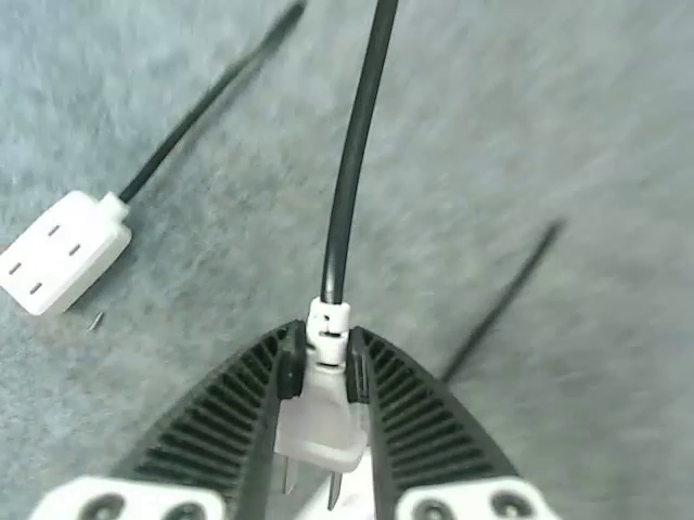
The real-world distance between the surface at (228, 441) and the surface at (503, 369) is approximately 0.169 m.
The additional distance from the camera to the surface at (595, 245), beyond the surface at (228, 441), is 0.149 m.
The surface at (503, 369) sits 0.228 m from the camera.
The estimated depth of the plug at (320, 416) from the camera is 0.124 m.
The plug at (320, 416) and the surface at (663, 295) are 0.193 m apart.
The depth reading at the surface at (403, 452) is 0.090 m.
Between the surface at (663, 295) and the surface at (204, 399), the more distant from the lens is the surface at (663, 295).
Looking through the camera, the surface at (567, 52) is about 0.244 m away.
